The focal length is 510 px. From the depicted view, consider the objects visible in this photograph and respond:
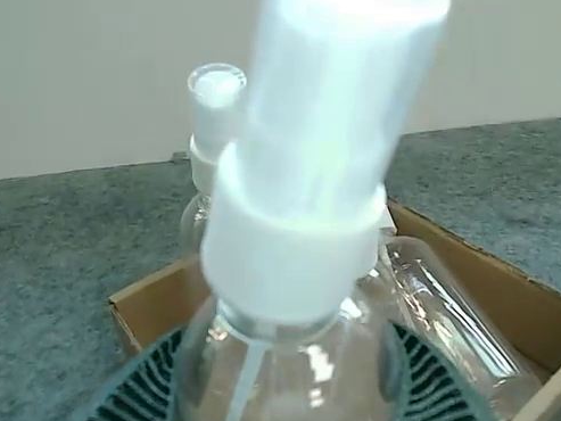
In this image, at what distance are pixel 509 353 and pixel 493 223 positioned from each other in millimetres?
141

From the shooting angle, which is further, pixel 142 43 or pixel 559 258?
pixel 142 43

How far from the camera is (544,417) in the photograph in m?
0.19

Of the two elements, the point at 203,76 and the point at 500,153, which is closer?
the point at 203,76

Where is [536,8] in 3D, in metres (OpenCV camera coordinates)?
(0.181, -0.143, 0.371)

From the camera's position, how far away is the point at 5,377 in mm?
243

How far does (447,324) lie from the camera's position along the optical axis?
0.21 meters

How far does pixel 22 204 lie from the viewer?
1.179 ft

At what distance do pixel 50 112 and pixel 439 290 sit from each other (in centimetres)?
29.1

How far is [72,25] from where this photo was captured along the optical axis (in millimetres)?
336

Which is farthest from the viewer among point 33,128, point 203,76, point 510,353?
point 33,128

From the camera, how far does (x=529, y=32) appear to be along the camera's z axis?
0.38 metres

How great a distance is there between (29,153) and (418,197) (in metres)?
0.28

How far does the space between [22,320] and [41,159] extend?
0.15 meters

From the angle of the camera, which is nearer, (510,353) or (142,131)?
(510,353)

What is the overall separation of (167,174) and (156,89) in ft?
0.20

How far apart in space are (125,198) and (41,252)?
6.7 cm

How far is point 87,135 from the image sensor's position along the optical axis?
0.38 meters

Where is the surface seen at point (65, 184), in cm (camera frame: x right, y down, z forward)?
(-15.7, -1.9, 37.6)

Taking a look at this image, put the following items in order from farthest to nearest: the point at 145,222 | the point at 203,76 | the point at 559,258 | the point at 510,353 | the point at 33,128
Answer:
1. the point at 33,128
2. the point at 145,222
3. the point at 559,258
4. the point at 510,353
5. the point at 203,76

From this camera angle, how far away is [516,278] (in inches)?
9.10

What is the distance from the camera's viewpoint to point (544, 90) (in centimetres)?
41.2

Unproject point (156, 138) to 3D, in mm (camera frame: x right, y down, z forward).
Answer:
(-93, -54, 388)
